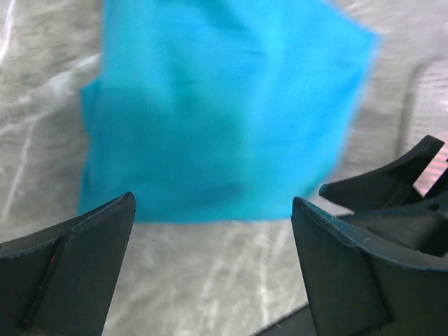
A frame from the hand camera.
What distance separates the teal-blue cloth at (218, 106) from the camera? 0.213m
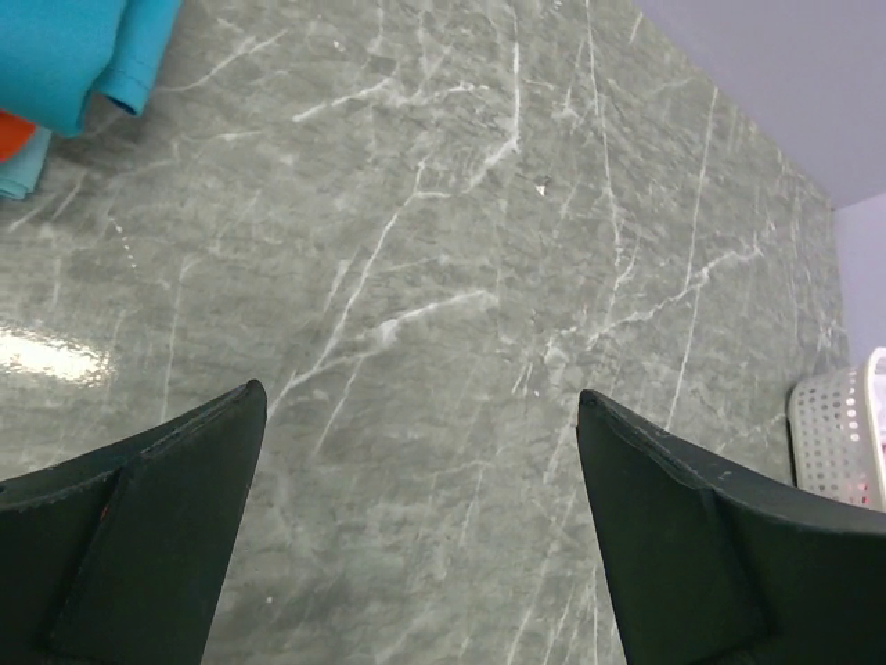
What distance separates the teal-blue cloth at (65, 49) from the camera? 0.168m
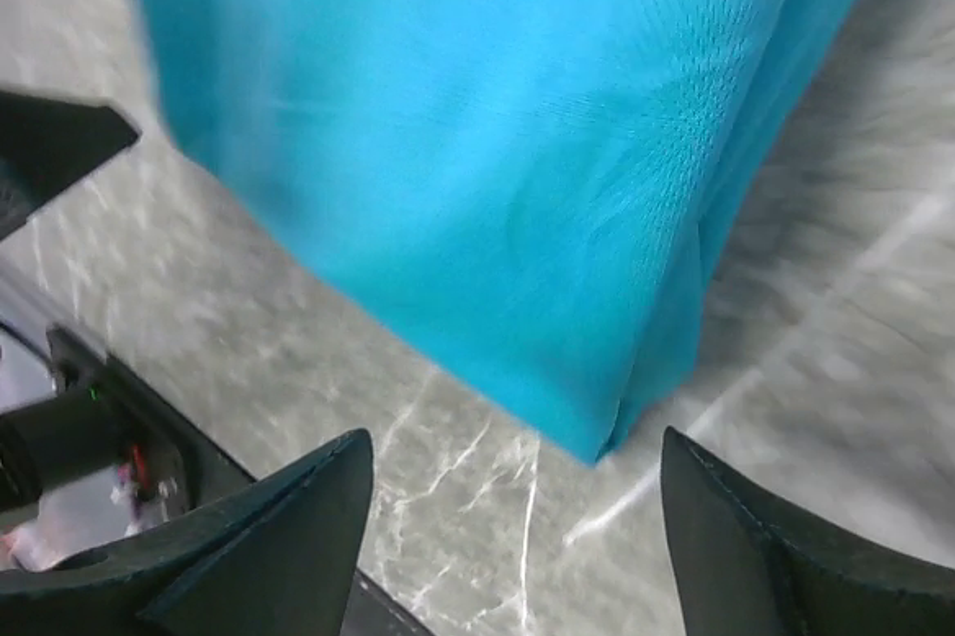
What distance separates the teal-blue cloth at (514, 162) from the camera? 0.129m
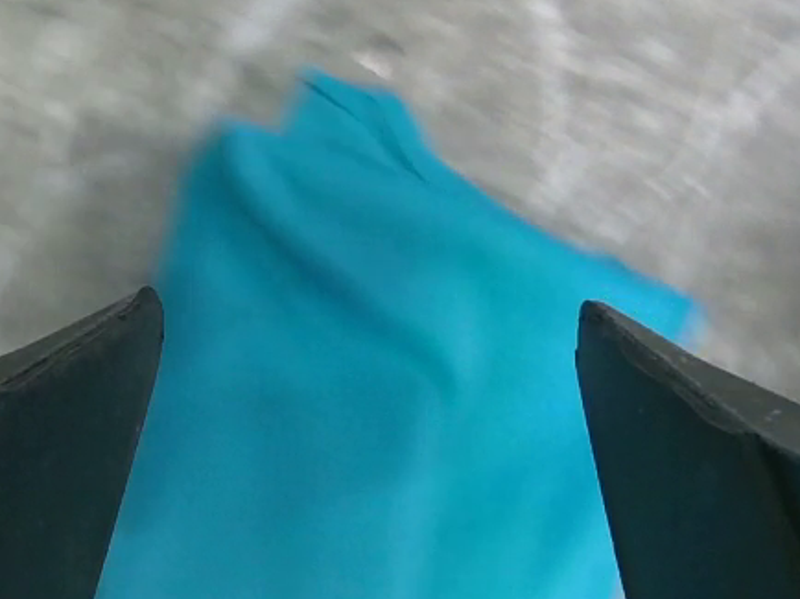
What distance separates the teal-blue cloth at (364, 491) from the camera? 0.246m
